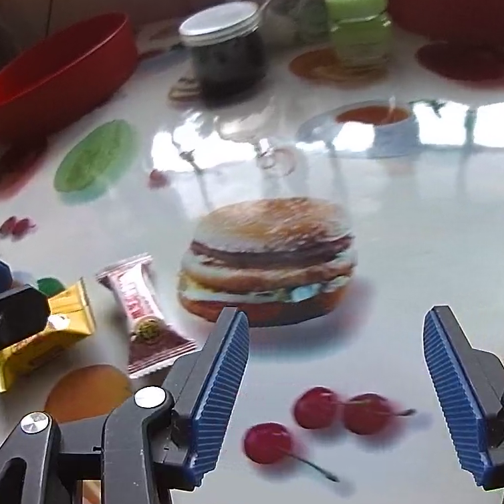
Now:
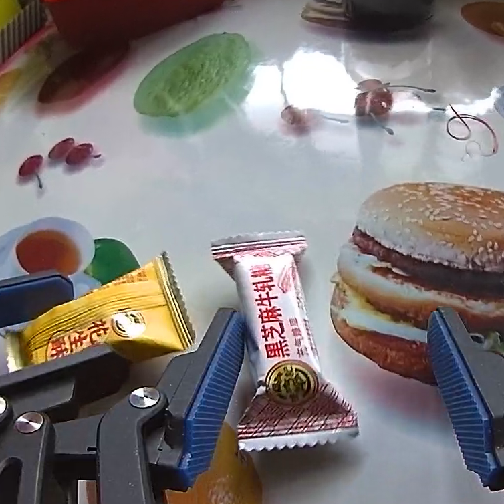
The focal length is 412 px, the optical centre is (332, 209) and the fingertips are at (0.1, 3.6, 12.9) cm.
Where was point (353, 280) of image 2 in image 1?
[191, 272]
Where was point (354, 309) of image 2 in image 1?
[191, 289]
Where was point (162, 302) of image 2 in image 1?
[79, 307]
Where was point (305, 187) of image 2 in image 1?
[166, 221]
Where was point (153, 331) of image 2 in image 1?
[73, 324]
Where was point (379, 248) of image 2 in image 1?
[206, 250]
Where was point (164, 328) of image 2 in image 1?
[80, 322]
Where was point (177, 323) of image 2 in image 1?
[87, 318]
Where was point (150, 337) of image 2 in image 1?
[71, 328]
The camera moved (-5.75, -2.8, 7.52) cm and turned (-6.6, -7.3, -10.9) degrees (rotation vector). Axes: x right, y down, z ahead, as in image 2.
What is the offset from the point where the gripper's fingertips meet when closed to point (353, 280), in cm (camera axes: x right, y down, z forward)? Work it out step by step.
Match in image 1: (191, 272)
Lens distortion: too large to triangulate
Estimated depth ≈ 14.2 cm
Right of the camera = (x − centre x) × depth / focal length = (353 − 332) × 14.2 / 412 = 0.7 cm
Down from the camera = (y − centre y) × depth / focal length = (280 − 209) × 14.2 / 412 = 2.4 cm
From the fingertips = (right, down, depth) − fingertips = (0.7, 2.4, 14.2) − (0.1, 3.6, 12.9) = (0.6, -1.2, 1.3) cm
Is that point where the fingertips would close? no
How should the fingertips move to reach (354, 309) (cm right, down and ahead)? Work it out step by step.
Match in image 1: (191, 289)
Lens distortion: too large to triangulate
Estimated depth ≈ 13.5 cm
Right of the camera = (x − centre x) × depth / focal length = (354 − 332) × 13.5 / 412 = 0.7 cm
Down from the camera = (y − centre y) × depth / focal length = (309 − 209) × 13.5 / 412 = 3.3 cm
From the fingertips = (right, down, depth) − fingertips = (0.7, 3.3, 13.5) − (0.1, 3.6, 12.9) = (0.6, -0.3, 0.6) cm
Is that point where the fingertips would close? maybe
